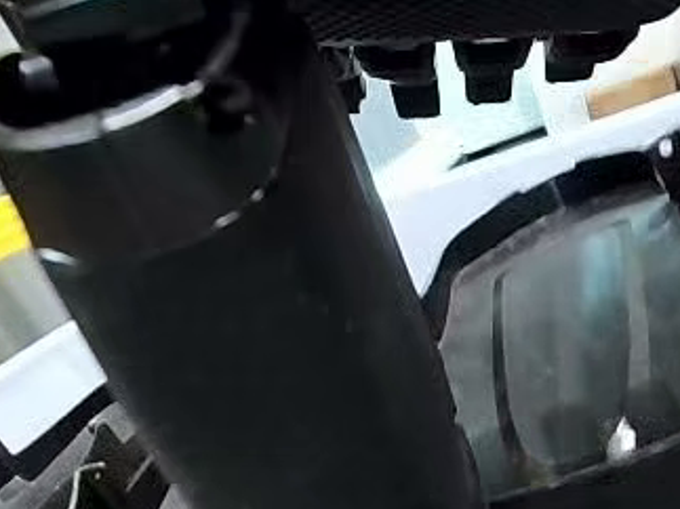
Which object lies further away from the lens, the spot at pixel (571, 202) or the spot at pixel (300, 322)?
The spot at pixel (571, 202)
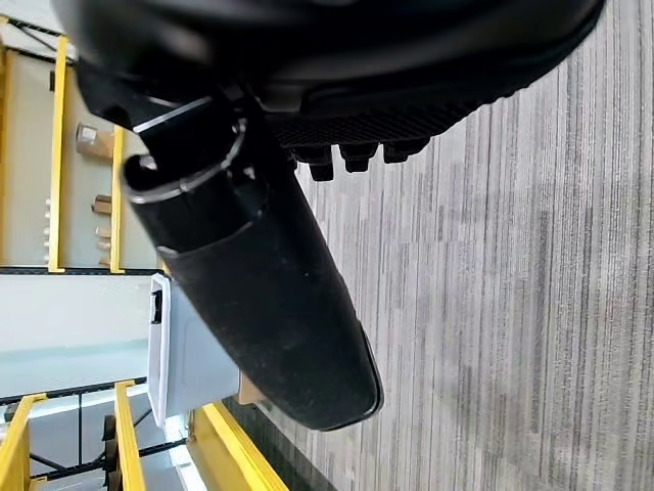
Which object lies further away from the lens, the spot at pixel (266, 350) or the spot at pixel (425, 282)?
The spot at pixel (425, 282)
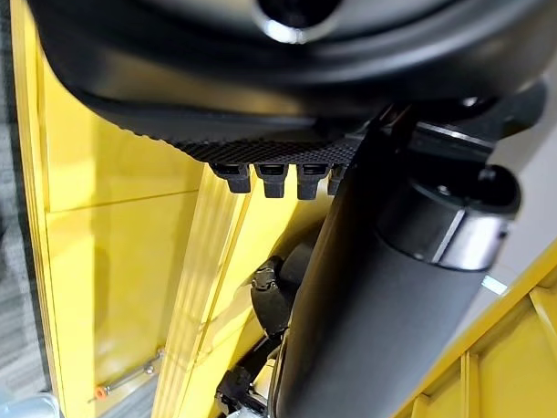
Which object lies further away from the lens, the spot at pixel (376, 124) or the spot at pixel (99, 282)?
The spot at pixel (99, 282)
